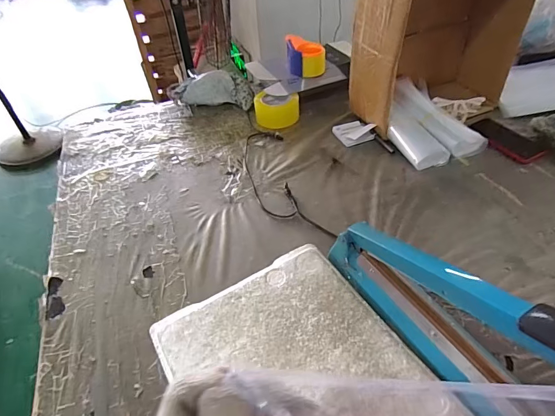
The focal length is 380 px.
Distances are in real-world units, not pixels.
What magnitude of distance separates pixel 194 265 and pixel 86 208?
311mm

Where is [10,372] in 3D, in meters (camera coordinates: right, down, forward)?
(-0.971, 0.597, 1.363)

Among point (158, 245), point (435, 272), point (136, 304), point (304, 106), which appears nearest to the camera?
point (435, 272)

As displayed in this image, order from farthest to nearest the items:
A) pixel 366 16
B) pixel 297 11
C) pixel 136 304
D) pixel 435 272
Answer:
pixel 297 11, pixel 366 16, pixel 136 304, pixel 435 272

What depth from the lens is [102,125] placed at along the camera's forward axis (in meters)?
1.061

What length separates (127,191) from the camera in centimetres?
85.1

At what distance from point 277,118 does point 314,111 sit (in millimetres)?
122

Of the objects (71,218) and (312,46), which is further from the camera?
(312,46)

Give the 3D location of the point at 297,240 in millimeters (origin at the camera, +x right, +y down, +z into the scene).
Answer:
(37, 62, 717)

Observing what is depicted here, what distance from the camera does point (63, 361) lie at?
569 millimetres

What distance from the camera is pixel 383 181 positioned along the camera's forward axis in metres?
0.822

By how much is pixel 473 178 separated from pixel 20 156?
2396 mm

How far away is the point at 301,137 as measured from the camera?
0.969 metres

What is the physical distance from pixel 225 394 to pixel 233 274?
1.615 feet

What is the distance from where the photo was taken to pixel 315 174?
2.786ft

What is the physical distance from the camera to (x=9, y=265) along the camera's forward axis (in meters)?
1.667

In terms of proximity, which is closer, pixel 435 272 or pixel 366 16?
pixel 435 272

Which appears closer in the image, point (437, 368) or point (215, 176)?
point (437, 368)

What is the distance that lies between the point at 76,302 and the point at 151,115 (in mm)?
609

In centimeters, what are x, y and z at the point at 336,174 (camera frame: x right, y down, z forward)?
(13.1, -7.5, 84.5)

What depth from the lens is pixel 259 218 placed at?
2.509 ft

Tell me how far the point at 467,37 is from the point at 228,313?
95.7 centimetres

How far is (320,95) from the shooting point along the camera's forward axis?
114.6cm
